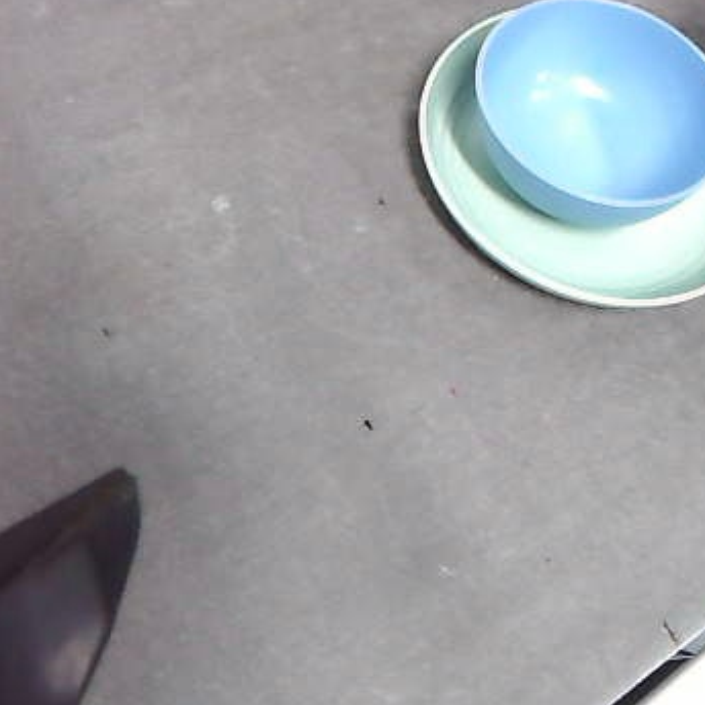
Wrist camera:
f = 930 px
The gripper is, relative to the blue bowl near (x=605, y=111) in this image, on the left.
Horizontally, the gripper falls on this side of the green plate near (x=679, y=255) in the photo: left
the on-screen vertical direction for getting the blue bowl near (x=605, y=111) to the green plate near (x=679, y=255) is down
